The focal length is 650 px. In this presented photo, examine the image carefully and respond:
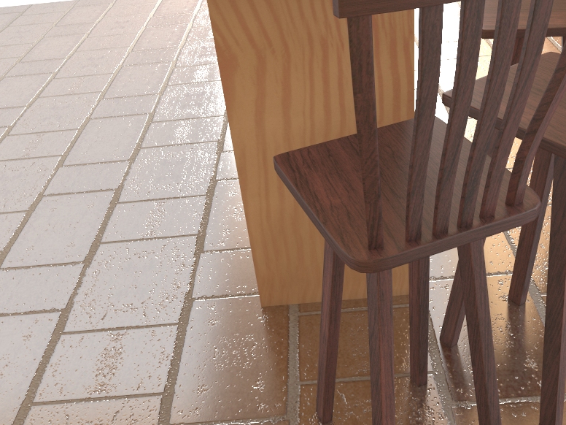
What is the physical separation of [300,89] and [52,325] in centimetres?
124

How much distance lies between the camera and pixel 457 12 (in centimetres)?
463

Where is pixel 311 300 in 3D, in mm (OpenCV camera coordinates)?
(100, 304, 2245)

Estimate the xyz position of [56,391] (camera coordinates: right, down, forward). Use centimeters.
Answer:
(-70, 56, 206)

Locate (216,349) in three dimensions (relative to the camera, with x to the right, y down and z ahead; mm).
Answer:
(-213, 444, 2122)

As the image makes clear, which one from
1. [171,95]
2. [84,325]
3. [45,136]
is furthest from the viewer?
[171,95]

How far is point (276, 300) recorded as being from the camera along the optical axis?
225cm

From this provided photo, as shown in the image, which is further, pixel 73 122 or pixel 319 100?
pixel 73 122

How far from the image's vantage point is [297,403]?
190cm

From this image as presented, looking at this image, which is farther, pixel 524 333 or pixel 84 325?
pixel 84 325

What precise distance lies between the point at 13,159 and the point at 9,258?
0.92 m

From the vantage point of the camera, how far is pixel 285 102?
1831 millimetres

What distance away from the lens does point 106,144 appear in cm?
346

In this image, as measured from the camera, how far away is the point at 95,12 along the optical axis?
5.63 metres

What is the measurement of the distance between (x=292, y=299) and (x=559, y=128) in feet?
3.82

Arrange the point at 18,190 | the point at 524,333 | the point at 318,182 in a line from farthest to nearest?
1. the point at 18,190
2. the point at 524,333
3. the point at 318,182

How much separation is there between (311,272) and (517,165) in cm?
117

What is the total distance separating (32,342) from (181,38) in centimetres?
309

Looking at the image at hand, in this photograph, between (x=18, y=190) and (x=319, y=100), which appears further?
(x=18, y=190)

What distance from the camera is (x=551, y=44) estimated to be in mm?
3941

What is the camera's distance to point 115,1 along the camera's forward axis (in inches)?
231

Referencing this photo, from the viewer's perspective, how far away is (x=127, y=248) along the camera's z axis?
2650 mm

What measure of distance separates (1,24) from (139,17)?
1.24 meters
